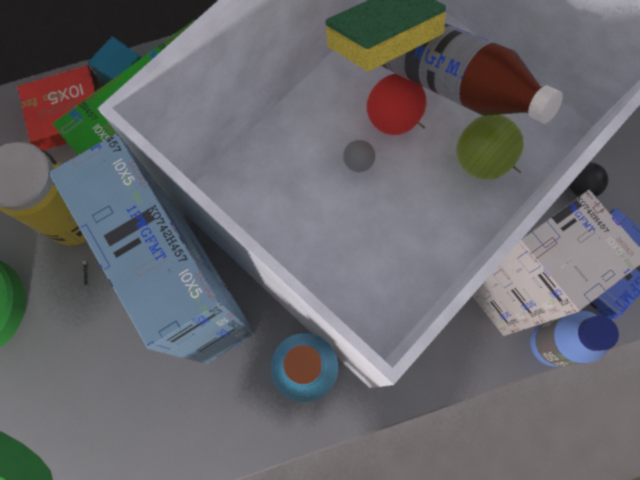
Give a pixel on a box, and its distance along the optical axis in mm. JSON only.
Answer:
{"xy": [54, 103], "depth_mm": 669}

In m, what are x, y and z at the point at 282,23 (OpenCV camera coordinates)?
(-0.036, -0.206, 0.568)

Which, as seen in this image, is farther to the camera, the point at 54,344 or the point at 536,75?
the point at 536,75

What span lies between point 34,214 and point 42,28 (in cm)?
44.9

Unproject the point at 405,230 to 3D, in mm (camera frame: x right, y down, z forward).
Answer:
(94, -10, 653)

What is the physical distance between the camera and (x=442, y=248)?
2.124 ft

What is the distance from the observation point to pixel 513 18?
0.646 m

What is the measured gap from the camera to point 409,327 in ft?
2.055

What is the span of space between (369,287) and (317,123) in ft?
0.653

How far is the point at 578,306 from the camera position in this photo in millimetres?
441

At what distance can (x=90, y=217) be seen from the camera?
434 millimetres

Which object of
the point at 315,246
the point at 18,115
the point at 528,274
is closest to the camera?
the point at 528,274

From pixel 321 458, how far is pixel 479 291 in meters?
0.925

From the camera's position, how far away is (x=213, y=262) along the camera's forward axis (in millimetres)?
649

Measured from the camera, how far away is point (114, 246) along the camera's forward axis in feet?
1.405

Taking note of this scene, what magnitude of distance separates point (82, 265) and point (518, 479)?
1.153m

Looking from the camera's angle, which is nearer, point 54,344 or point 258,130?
point 54,344

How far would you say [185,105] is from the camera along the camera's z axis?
535 mm
